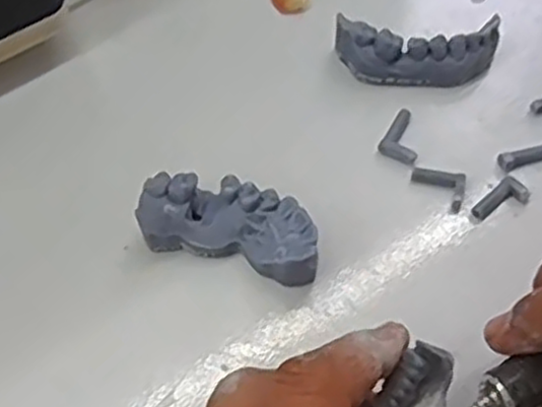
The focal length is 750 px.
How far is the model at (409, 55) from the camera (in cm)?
30.3
